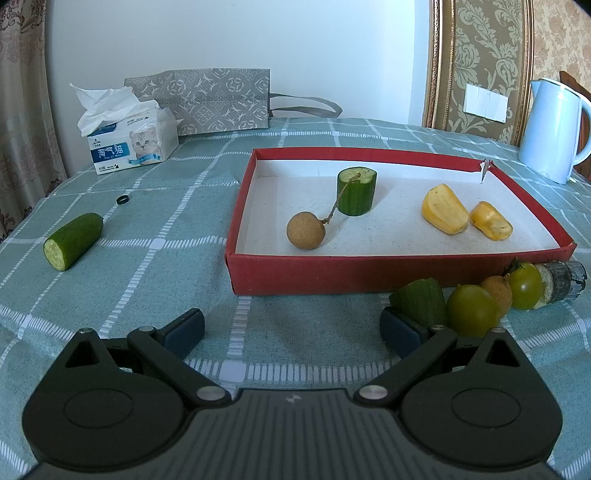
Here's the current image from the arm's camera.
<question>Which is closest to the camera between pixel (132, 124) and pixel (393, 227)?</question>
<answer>pixel (393, 227)</answer>
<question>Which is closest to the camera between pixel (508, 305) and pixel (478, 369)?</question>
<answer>pixel (478, 369)</answer>
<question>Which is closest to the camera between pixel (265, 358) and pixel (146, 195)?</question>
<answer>pixel (265, 358)</answer>
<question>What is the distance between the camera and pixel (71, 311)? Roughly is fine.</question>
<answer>0.15 m</answer>
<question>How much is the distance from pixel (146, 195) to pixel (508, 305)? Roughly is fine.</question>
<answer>0.36 m</answer>
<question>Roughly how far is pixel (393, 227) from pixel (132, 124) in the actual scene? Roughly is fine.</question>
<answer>0.38 m</answer>
